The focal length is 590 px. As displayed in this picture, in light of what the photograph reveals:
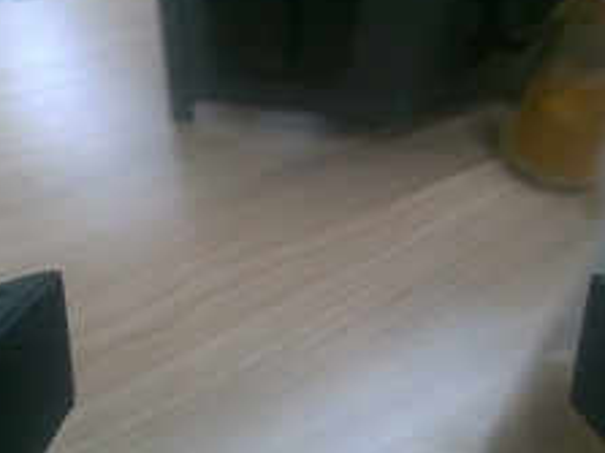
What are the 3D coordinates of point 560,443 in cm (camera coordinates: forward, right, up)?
(14.2, 6.2, -5.2)

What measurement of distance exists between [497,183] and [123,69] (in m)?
0.250

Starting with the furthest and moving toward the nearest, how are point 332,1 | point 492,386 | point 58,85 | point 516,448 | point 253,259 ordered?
point 58,85, point 332,1, point 253,259, point 492,386, point 516,448

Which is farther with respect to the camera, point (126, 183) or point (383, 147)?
point (383, 147)

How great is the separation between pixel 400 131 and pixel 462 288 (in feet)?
0.421

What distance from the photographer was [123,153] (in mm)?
319

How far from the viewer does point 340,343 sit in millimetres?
229

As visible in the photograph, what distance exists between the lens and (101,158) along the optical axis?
315 millimetres

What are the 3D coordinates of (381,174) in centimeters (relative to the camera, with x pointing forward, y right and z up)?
(32.0, 4.1, 2.7)

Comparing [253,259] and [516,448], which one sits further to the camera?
[253,259]

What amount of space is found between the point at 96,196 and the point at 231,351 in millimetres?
118

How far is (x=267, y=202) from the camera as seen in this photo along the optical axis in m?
0.295

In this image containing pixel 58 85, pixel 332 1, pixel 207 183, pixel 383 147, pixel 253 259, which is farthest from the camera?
pixel 58 85

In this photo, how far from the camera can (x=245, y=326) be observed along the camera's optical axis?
23.1cm

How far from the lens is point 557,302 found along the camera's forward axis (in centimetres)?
25.4

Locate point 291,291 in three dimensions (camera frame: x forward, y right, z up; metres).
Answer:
(0.248, -0.005, -0.028)

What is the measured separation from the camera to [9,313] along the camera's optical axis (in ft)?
0.250

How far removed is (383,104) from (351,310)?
121 millimetres

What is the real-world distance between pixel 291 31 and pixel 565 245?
16.5 cm

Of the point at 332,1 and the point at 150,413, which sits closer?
the point at 150,413

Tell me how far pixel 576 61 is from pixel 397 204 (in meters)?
0.101

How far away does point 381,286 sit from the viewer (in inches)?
10.03

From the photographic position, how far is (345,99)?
313mm
